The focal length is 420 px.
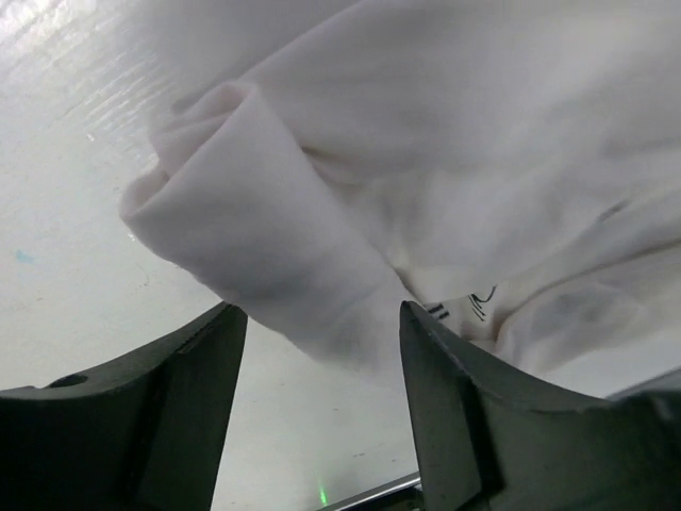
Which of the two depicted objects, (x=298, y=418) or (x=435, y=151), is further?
(x=298, y=418)

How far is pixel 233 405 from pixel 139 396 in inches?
7.26

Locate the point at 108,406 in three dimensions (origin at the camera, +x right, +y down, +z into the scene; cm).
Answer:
(-3.5, 2.3, 6.3)

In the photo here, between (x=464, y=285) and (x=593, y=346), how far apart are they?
0.405 feet

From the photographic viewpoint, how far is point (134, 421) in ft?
0.232

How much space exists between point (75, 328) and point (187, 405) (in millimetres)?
113

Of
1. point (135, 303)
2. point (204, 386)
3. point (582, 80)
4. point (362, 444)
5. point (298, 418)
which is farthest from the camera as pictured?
point (362, 444)

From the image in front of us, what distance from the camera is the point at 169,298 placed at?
175 mm

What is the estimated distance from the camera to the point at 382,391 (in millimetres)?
265

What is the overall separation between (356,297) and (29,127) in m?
0.125

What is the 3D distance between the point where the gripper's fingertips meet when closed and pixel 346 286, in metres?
0.023

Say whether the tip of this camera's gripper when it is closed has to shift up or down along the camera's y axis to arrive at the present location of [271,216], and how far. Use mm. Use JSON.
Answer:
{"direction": "up", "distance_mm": 31}

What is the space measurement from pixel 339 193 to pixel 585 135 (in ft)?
0.301

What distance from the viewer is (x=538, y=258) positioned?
18.7 centimetres

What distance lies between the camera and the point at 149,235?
132 millimetres

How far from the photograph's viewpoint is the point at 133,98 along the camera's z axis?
0.388ft

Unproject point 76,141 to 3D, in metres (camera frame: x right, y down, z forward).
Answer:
(-0.079, -0.035, 0.123)

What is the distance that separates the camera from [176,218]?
0.129 metres

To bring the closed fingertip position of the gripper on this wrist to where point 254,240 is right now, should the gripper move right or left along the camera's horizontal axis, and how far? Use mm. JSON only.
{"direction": "left", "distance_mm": 23}

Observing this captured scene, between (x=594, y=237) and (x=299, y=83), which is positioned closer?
(x=299, y=83)

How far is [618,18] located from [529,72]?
1.11 inches

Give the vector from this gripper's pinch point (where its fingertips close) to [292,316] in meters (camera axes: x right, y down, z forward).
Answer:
(-0.013, 0.006, 0.021)

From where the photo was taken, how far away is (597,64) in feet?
0.429

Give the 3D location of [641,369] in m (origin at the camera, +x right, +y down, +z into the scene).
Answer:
(0.231, 0.085, 0.315)

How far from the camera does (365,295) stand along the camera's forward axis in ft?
0.583

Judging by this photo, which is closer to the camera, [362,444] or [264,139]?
[264,139]

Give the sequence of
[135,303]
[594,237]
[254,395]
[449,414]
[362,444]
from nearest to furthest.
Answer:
[449,414] → [135,303] → [594,237] → [254,395] → [362,444]
